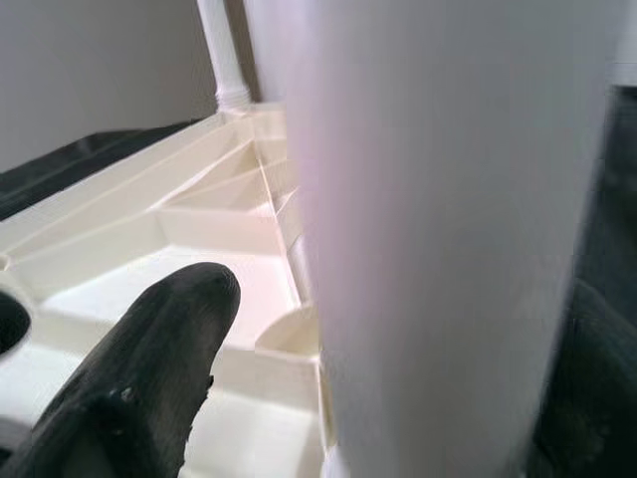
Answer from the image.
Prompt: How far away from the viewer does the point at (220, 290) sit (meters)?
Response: I'd estimate 0.087 m.

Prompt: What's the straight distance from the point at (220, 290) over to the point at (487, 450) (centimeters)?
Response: Estimated: 5.8 cm.

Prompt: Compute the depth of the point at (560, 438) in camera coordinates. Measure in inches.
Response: 2.5 in or so.

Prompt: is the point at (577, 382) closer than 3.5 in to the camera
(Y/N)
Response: Y

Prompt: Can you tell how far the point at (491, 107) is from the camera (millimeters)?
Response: Roughly 41 mm from the viewpoint.

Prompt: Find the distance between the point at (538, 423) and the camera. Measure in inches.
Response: About 2.5 in from the camera.

